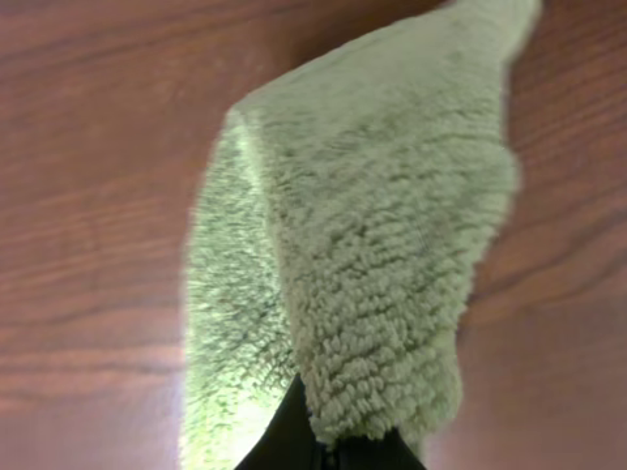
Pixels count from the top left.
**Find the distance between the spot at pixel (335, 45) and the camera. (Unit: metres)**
~0.225 metres.

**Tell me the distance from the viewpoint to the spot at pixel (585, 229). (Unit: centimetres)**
~22.2 centimetres.

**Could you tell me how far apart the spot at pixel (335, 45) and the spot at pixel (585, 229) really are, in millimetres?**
~167 millimetres.

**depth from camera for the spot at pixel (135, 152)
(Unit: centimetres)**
~24.9 centimetres.

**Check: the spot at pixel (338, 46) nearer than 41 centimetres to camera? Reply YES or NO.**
YES.

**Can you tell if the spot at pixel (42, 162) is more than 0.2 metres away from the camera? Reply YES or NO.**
YES.

